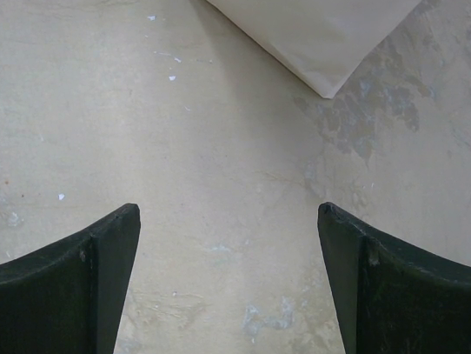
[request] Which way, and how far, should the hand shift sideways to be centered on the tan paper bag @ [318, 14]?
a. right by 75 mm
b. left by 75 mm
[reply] a.
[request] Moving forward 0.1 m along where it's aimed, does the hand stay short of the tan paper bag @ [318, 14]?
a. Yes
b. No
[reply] a.
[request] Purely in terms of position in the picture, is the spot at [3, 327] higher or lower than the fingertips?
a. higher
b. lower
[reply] b.
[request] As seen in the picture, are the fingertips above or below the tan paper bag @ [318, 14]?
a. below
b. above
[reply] a.
